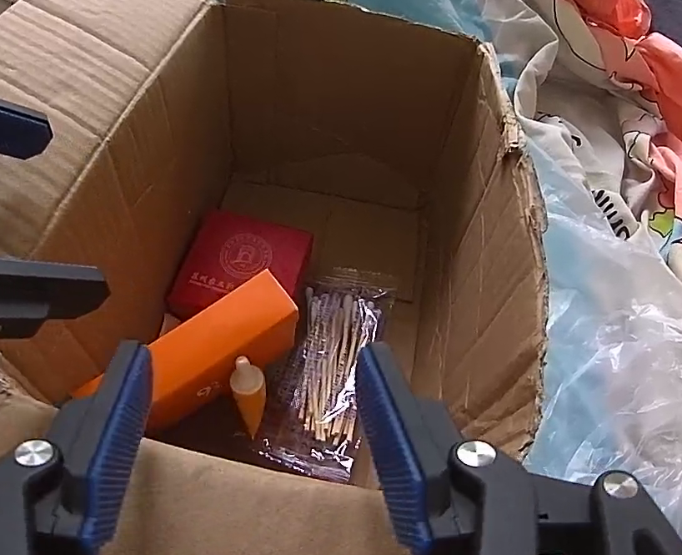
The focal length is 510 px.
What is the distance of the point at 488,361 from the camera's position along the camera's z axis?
0.202 m

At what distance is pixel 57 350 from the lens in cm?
17.9

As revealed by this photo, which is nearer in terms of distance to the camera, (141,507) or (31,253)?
(141,507)

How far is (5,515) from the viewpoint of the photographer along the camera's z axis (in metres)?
0.058

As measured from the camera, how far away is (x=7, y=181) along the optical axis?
15.1 centimetres

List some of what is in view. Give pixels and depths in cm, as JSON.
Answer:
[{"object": "pale cap", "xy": [246, 384], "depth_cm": 20.3}]

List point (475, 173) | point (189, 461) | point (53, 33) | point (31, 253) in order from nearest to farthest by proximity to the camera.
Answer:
1. point (189, 461)
2. point (31, 253)
3. point (53, 33)
4. point (475, 173)

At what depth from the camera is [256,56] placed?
29.3cm

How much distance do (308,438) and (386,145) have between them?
0.196 metres

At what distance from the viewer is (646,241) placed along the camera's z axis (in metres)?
0.363

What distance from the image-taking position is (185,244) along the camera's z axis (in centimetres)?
30.1

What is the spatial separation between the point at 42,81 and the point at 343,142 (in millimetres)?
212

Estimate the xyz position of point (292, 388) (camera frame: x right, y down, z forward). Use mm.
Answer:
(-26, 61, 277)

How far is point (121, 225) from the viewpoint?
212 millimetres

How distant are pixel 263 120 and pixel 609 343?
11.06 inches

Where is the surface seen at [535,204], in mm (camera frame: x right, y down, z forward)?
(78, -27, 191)

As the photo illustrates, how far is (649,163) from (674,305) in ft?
0.637

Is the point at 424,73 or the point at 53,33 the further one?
the point at 424,73
